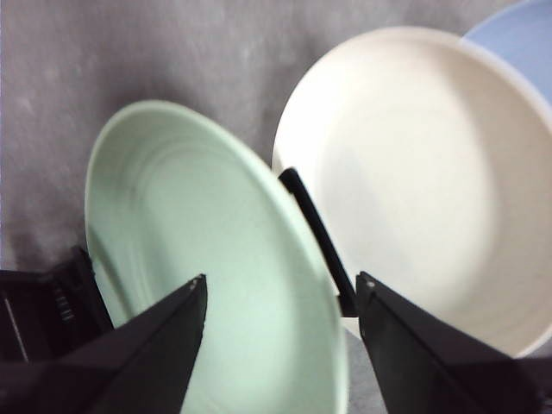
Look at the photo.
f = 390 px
To lose sight of the green plate at (185, 203) as quickly as possible by panning, which way should the camera go, left or right?
A. left B. right
Answer: B. right
Which image half, left or right, should the arm drop a lid in so it is on the other side from the part of the blue plate at (516, 34)?
A. left B. right
Answer: A. left
Was the camera aimed too far right to have the green plate at (185, 203) centred?
A. no B. yes
Answer: B. yes
